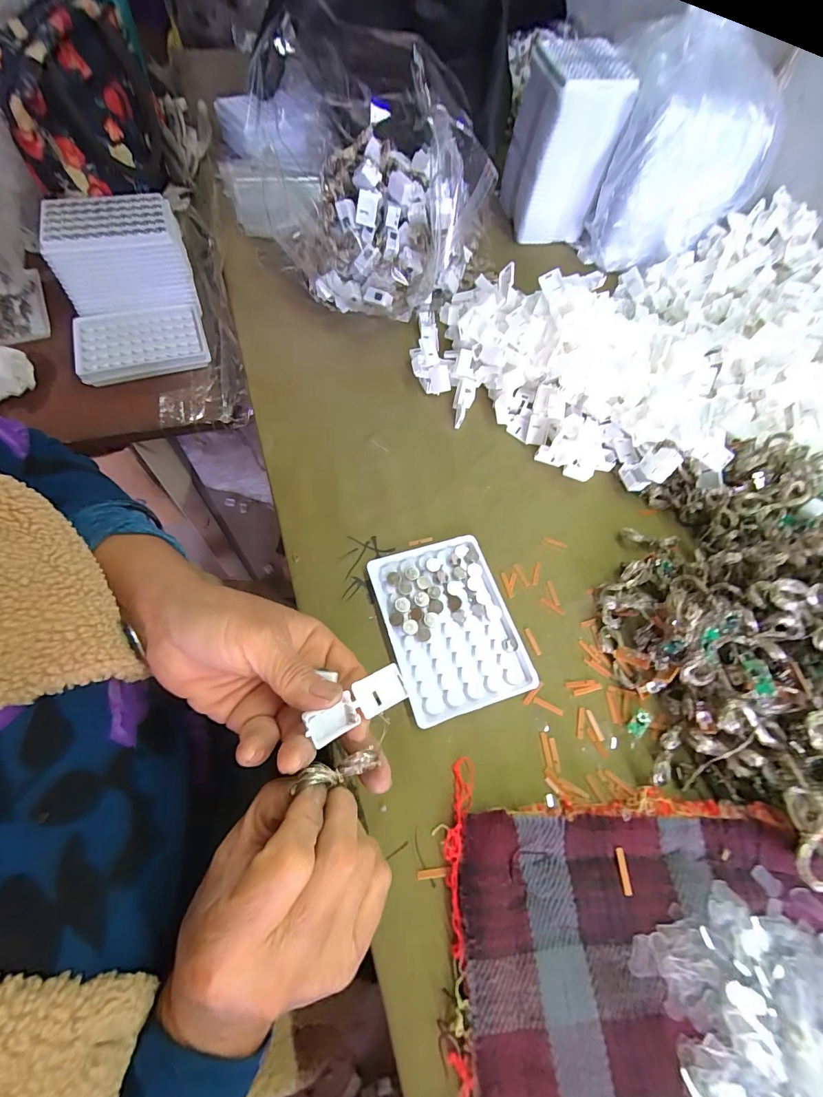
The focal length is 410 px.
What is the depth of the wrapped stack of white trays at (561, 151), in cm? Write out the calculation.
Edge pixels: (593, 38), (541, 245)
True size ~ 28.0 cm
Size in the image = sqrt((593 - 541)**2 + (245 - 38)**2) = 213 px
Depth = focal length * true size / size in the image = 410 * 28.0 / 213 = 53.9 cm
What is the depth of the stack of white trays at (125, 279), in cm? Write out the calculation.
Edge pixels: (102, 197), (144, 379)
True size ~ 20.3 cm
Size in the image = sqrt((144 - 102)**2 + (379 - 197)**2) = 187 px
Depth = focal length * true size / size in the image = 410 * 20.3 / 187 = 44.5 cm
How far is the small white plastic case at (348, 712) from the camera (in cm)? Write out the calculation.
Edge pixels: (305, 735), (401, 678)
True size ~ 5.9 cm
Size in the image = sqrt((401 - 305)**2 + (735 - 678)**2) = 112 px
Depth = focal length * true size / size in the image = 410 * 5.9 / 112 = 21.6 cm
